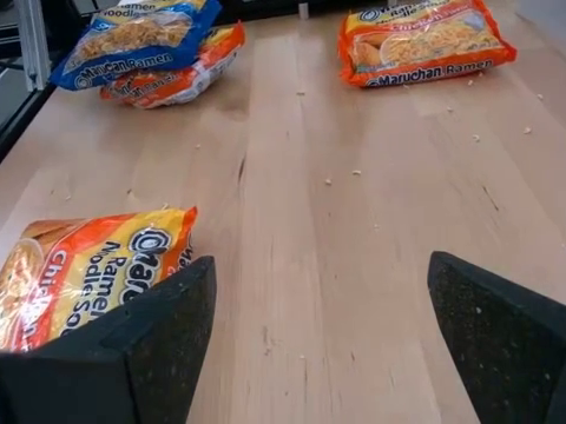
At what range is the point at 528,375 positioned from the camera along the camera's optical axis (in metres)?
0.068

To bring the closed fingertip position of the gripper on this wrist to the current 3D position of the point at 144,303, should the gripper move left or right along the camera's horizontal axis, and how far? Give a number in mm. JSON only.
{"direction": "left", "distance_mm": 39}

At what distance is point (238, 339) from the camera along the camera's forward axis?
20.0 centimetres

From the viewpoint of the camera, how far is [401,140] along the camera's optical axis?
290 mm

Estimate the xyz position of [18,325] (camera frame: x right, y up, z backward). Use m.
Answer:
(-0.122, -0.052, -0.177)

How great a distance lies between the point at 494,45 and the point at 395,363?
27.6 cm

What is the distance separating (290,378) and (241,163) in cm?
16.8

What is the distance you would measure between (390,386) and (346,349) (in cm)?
2.6

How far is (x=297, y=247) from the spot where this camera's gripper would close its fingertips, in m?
0.126

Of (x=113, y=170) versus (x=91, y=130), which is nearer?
(x=113, y=170)

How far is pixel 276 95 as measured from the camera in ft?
1.166

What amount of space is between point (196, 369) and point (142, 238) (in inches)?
5.37

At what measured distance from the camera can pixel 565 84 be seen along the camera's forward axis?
308 mm

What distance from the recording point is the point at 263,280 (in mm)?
223

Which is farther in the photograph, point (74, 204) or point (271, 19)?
point (271, 19)

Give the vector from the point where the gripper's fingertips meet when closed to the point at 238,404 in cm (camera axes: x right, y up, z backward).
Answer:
(-3.2, -7.1, -6.9)

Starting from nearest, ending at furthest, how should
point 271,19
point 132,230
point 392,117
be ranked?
point 132,230, point 392,117, point 271,19

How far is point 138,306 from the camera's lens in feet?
0.247

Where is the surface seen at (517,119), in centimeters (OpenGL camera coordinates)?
(17.7, 7.0, -28.8)

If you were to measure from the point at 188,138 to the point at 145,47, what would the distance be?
0.084 meters

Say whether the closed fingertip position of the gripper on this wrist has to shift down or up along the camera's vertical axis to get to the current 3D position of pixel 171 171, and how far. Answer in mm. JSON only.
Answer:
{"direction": "up", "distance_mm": 50}

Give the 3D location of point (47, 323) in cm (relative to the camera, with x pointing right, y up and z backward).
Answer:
(-10.7, -5.1, -17.4)

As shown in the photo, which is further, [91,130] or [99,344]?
[91,130]

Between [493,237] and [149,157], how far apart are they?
0.854 ft

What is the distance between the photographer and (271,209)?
26.1 centimetres

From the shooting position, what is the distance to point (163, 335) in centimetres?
7.1

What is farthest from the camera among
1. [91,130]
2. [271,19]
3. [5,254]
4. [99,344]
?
[271,19]
